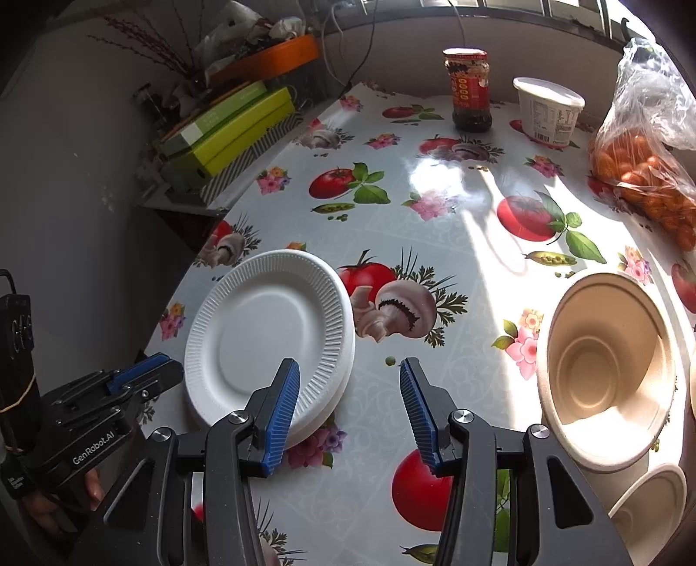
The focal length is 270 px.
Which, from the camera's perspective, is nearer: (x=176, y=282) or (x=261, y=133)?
(x=261, y=133)

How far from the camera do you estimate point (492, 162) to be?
0.909 feet

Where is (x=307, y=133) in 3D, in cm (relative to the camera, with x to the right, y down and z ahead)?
(-6.9, -28.4, 40.4)

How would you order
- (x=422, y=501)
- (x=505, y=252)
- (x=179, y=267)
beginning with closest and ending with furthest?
1. (x=422, y=501)
2. (x=505, y=252)
3. (x=179, y=267)

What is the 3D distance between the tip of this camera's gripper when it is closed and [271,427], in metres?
0.06

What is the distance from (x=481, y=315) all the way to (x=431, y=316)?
4.1 centimetres

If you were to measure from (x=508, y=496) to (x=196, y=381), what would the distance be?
272mm

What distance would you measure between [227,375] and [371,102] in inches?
22.05

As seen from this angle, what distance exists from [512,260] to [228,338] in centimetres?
27.2

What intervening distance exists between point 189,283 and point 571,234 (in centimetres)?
46.3

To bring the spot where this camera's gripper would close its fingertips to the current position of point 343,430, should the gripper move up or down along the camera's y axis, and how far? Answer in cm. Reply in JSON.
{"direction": "down", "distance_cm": 6.1}

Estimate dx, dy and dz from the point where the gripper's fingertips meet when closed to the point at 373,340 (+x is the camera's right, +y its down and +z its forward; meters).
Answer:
(0.020, -0.002, 0.079)

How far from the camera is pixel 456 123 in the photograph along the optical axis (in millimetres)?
336

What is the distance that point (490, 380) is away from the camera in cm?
16.3

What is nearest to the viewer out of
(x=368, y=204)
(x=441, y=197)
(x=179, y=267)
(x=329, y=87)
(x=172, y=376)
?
(x=172, y=376)

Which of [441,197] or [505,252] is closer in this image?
[505,252]

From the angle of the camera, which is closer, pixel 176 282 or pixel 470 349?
pixel 470 349

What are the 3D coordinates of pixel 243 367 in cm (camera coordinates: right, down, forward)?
(-9.0, 6.2, 21.5)

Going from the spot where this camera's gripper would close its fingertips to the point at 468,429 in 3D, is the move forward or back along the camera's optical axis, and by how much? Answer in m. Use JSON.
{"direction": "back", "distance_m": 0.061}

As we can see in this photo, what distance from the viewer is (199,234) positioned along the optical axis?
0.92m

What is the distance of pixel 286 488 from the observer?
0.16 metres

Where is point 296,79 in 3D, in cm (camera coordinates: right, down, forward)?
(-12.8, -53.9, 49.7)

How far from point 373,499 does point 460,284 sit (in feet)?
0.59

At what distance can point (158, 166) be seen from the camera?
0.68 meters

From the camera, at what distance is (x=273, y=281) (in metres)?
0.25

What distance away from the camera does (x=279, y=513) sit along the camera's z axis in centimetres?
15.1

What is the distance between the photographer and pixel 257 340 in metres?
0.23
